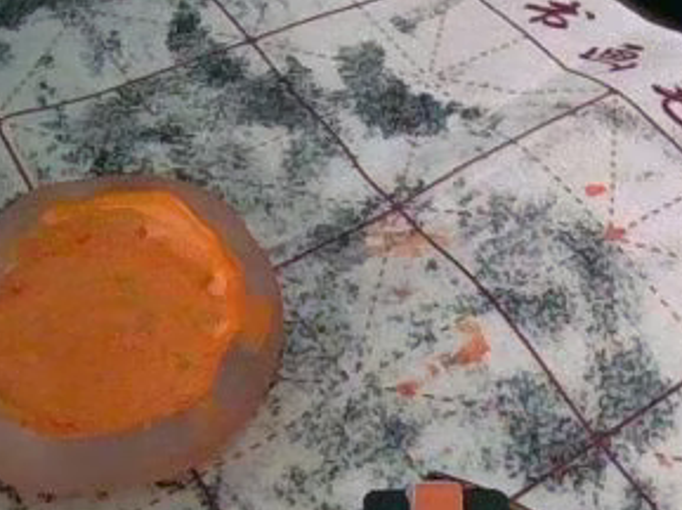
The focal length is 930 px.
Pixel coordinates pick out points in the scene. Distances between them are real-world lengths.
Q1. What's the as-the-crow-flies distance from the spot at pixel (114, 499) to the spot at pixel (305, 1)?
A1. 0.217m.

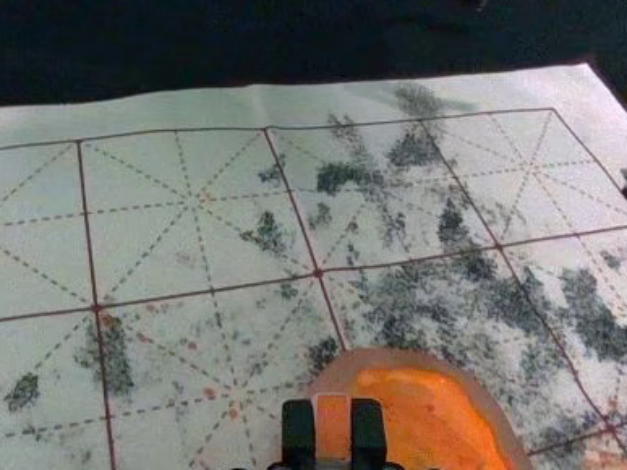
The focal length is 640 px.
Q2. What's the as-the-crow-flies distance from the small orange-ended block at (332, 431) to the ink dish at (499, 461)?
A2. 0.106m.

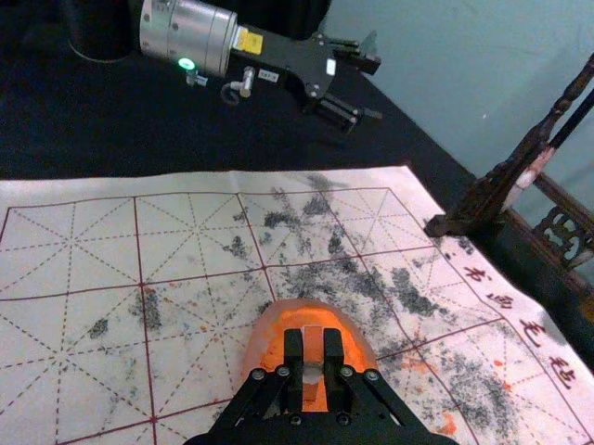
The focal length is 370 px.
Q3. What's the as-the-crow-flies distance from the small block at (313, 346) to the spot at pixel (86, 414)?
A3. 0.152m.

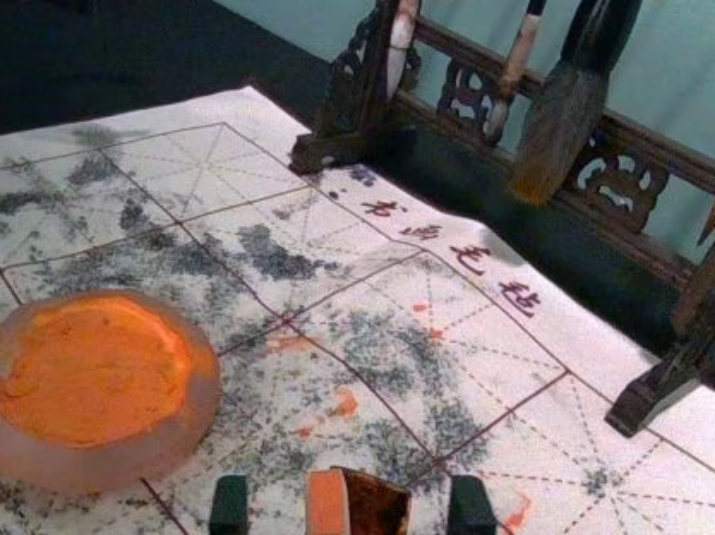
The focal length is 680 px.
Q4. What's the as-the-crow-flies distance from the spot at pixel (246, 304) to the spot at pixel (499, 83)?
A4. 0.173m.

